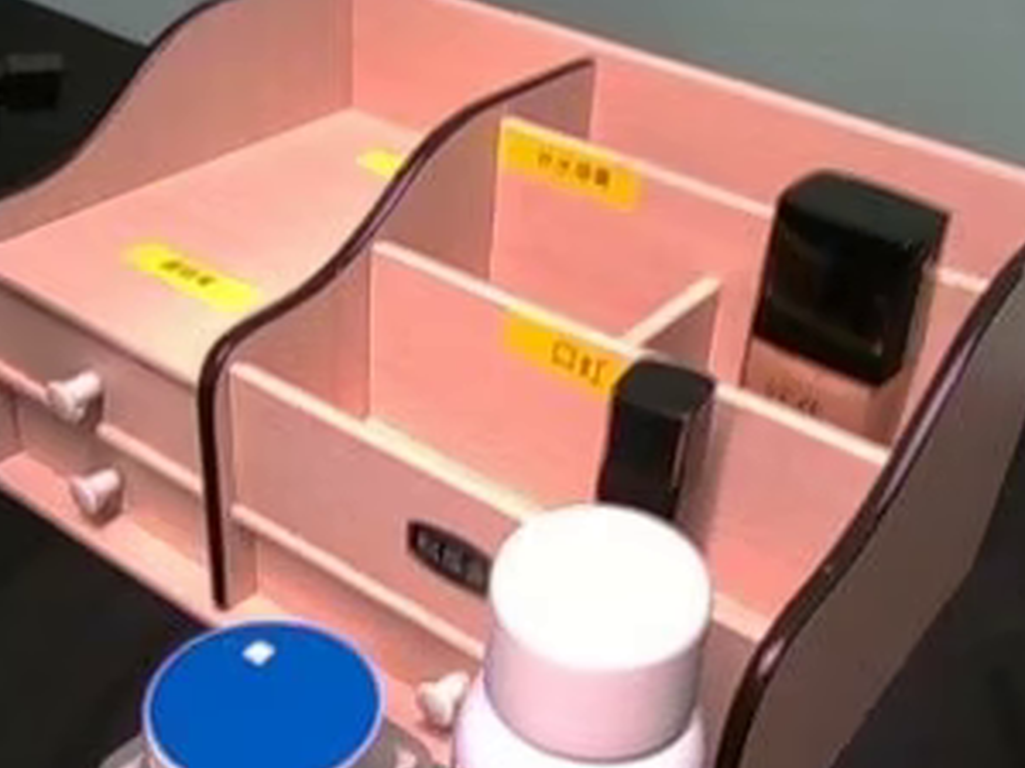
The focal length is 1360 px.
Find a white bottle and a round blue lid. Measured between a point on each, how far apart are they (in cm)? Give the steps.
White bottle: pixel (581, 749), depth: about 21.1 cm
Round blue lid: pixel (255, 708), depth: about 30.3 cm
Gap across the image: about 6.9 cm
Depth gap = 30.3 - 21.1 = 9.2 cm
Total distance = sqrt(gap across the image^2 + depth gap^2) = sqrt(6.9^2 + 9.2^2) = 11.5 cm
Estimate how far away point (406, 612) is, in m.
0.349
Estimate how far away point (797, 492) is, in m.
0.329
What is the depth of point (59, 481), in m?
0.439
